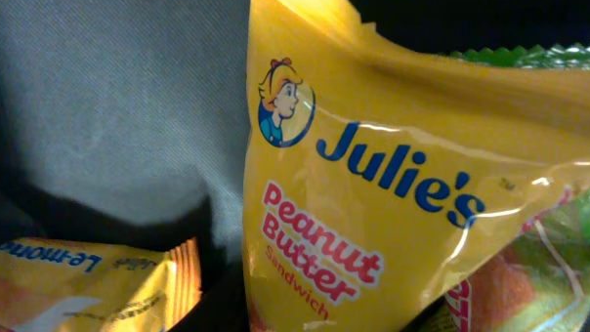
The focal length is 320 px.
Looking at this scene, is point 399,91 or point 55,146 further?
point 55,146

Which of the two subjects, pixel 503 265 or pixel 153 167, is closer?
pixel 503 265

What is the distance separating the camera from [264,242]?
68mm

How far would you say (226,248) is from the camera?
113 mm

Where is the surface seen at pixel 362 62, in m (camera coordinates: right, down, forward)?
(0.015, -0.023, 0.070)

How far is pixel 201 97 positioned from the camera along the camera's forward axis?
3.67 inches

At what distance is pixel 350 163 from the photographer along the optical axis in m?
0.061

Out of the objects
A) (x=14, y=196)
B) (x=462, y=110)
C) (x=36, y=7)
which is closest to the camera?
(x=462, y=110)

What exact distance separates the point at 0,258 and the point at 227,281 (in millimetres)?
79

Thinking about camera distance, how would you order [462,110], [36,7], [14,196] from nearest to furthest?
1. [462,110]
2. [36,7]
3. [14,196]

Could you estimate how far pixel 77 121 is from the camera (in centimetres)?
9.6

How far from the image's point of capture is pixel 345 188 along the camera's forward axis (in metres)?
0.061

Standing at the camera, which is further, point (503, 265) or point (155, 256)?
point (155, 256)

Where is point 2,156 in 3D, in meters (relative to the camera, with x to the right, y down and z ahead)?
(-0.094, -0.003, 0.100)

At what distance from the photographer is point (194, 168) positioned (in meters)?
0.102

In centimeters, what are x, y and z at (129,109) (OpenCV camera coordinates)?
(-5.0, -1.7, 9.4)

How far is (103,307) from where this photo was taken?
88mm

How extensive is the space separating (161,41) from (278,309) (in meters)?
0.076

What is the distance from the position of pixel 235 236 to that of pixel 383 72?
73 millimetres

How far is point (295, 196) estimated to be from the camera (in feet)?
0.214

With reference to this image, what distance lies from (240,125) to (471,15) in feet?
0.233

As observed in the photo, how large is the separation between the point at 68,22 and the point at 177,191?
0.185ft

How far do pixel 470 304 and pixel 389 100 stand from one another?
4.7 cm
